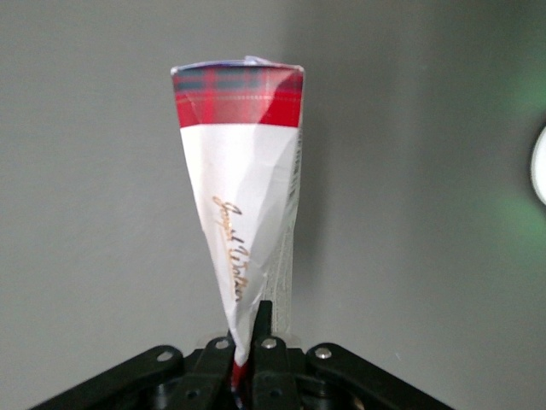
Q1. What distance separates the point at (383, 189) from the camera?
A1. 41.2 centimeters

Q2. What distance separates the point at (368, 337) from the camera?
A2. 45.0 centimeters

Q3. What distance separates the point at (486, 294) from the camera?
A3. 46.7 centimeters

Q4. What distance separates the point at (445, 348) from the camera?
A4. 47.4 centimeters

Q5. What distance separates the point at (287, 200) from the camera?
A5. 11.8 centimeters

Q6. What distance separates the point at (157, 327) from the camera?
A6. 40.0 centimeters

